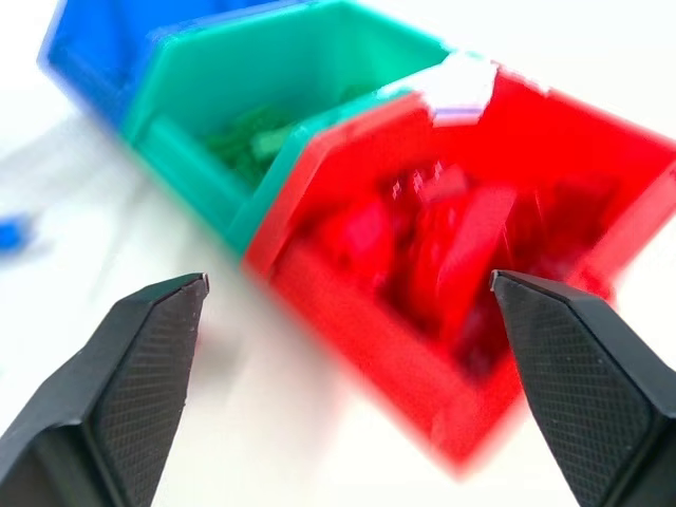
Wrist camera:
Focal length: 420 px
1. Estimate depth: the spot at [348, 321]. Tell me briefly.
16.4 cm.
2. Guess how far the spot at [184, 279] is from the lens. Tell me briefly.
About 9.3 cm from the camera.
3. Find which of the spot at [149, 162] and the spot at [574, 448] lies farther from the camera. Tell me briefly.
The spot at [149, 162] is farther.
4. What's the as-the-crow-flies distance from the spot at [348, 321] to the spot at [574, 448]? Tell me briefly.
Straight line: 10.0 cm.
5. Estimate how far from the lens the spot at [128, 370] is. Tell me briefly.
Roughly 6.2 cm.
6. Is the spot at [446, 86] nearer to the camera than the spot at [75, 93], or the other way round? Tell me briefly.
the spot at [446, 86]
